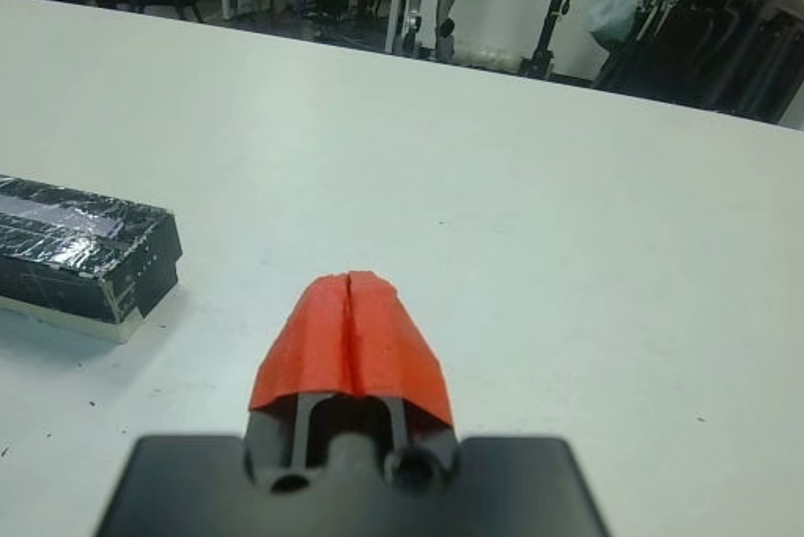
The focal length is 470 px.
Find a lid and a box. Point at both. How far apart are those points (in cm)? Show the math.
Lid: pixel (27, 229), depth ≈ 19.4 cm
Box: pixel (32, 309), depth ≈ 20.2 cm
Gap across the image ≈ 3.3 cm
Depth gap = 20.2 − 19.4 = 0.8 cm
Straight-line distance = √(gap across the image² + depth gap²) = √(3.3² + 0.8²) = 3.4 cm
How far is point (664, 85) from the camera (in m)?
1.550
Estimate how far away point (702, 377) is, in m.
0.218
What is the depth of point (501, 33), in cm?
286.9
